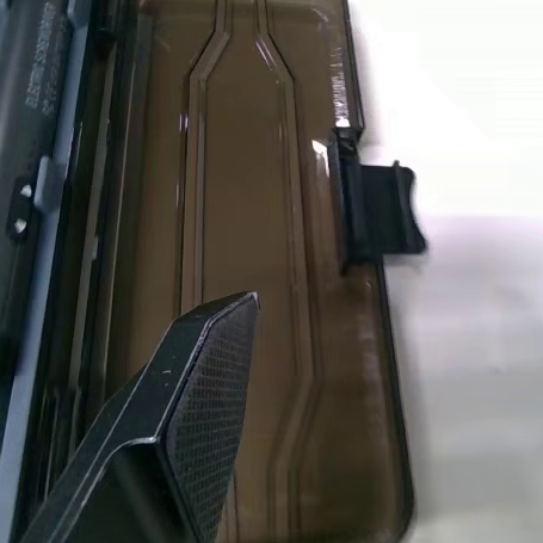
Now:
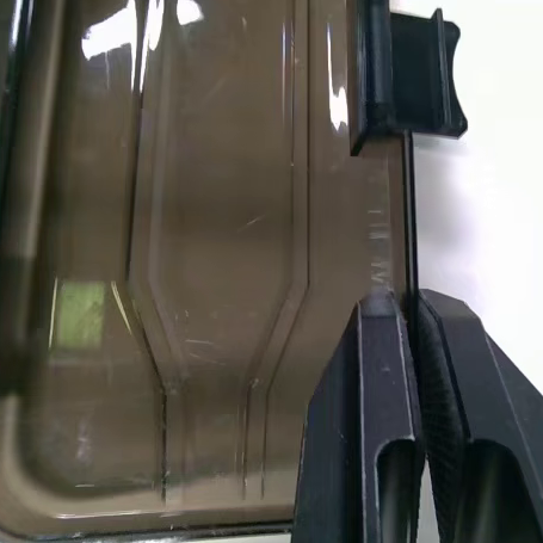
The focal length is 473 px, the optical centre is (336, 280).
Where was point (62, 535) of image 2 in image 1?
out of view
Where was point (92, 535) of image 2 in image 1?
out of view
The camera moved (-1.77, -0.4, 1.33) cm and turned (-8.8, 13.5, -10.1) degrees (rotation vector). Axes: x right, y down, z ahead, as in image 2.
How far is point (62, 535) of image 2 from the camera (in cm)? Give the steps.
Same point in image 1: out of view, so can't triangulate
Depth by eye: about 8.9 cm
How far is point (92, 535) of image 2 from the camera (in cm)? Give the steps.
Same point in image 1: out of view, so can't triangulate
Depth by eye: about 9.0 cm
